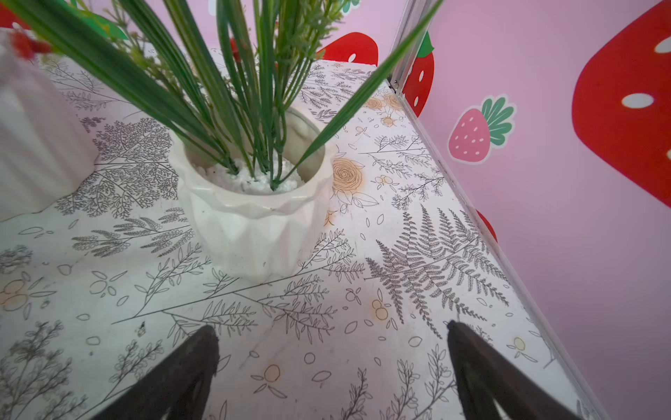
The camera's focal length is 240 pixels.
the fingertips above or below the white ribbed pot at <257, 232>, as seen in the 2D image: below
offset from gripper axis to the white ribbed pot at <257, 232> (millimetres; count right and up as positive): (-37, 25)
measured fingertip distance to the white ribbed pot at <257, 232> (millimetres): 57
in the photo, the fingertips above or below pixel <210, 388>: above
